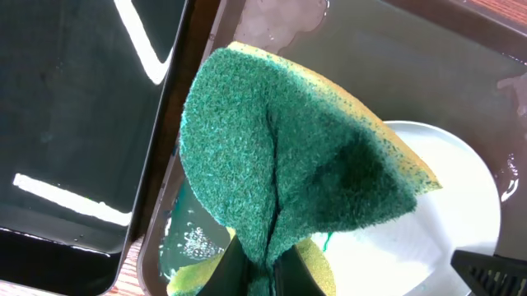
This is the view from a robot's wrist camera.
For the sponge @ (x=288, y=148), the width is 6.4cm.
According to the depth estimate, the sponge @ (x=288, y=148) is 7.8cm from the camera.
